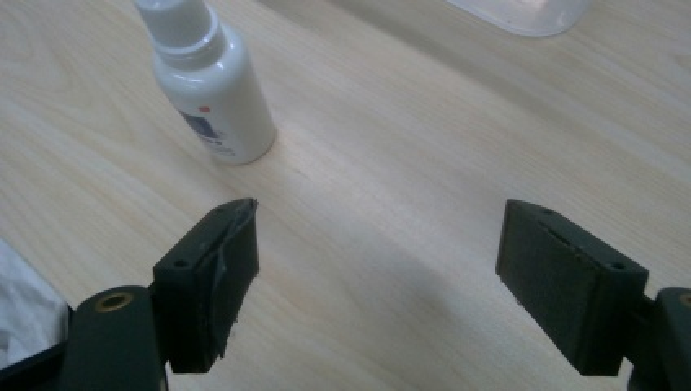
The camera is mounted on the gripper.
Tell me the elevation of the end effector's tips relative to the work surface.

~0.031 metres.

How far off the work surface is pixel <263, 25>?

~0.000 metres.

